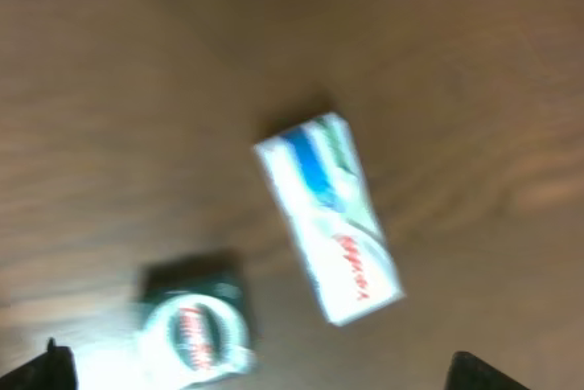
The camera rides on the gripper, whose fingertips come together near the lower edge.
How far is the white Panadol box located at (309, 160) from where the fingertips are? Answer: 172 millimeters.
